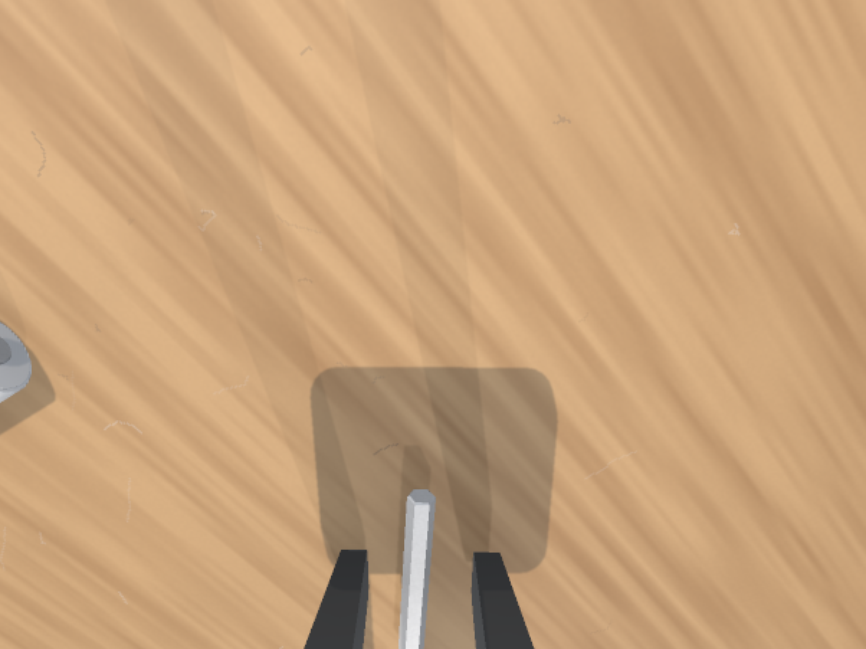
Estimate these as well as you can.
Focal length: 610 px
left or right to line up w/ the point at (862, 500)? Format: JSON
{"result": "right"}
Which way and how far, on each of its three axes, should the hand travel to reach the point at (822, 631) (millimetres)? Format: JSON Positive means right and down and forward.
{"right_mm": 87, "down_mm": 20, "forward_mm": 7}
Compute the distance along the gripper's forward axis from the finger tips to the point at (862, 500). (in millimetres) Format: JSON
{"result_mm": 6}
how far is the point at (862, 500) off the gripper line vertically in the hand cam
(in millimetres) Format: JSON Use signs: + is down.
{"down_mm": -14}
